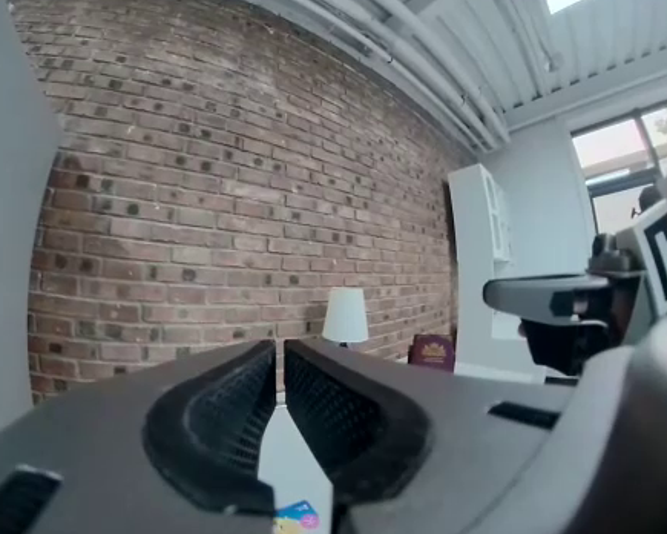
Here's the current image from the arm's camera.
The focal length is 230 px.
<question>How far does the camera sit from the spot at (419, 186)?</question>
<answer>1436 mm</answer>
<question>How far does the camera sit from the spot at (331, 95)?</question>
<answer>974 mm</answer>
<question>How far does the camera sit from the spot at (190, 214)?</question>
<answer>577 mm</answer>
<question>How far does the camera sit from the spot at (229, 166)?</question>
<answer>650 mm</answer>
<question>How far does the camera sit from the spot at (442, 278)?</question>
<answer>1574 mm</answer>
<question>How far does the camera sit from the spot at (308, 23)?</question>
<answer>899 mm</answer>
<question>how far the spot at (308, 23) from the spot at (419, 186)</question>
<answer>1221 mm</answer>
